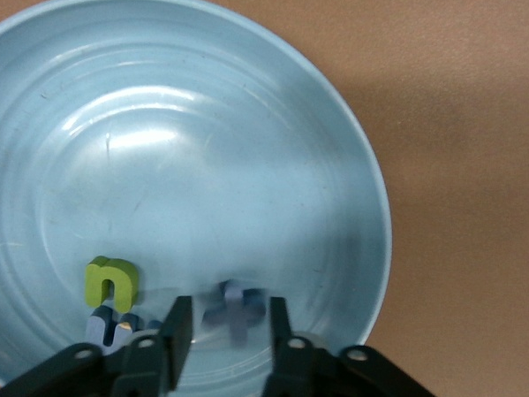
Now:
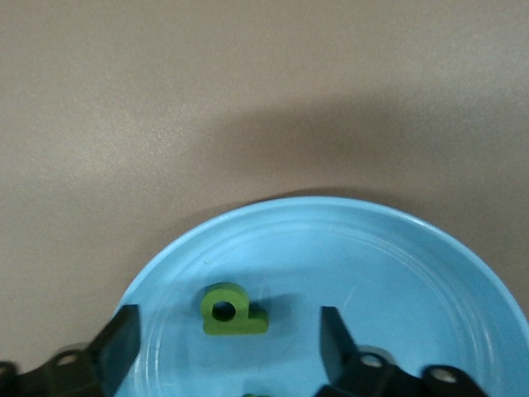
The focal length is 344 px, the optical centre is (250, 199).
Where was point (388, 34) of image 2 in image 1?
out of view
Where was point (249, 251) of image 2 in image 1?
[92, 86]
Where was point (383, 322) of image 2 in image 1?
[242, 177]
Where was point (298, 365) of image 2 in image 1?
[151, 225]
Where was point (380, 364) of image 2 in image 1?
on the gripper
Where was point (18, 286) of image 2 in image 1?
out of view
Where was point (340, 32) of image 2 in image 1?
out of view
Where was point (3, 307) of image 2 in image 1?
out of view
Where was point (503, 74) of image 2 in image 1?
out of view
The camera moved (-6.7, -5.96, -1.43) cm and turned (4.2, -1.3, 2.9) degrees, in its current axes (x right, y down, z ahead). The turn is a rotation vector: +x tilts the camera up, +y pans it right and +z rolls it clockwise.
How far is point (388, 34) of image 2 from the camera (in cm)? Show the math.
Same point in image 1: out of view, so can't triangulate
Depth by eye ≈ 15.3 cm
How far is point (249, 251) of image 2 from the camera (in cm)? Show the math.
Same point in image 1: (92, 86)
Lens distortion: small
Without the rotation = (92, 86) rotated by (-4.2, 1.3, -2.9) degrees = (100, 122)
Parallax in x = 100 - 249 = -149 px
Pixels from centre = 100 - 250 = -150 px
Depth = (focal length · move right - pixels from centre · move ahead) / parallax = (344 · (-6.7) - (-150) · (-1.43)) / (-149) = (-2304.8 - 214.5) / (-149) = -2519.3 / (-149) = 16.9 cm
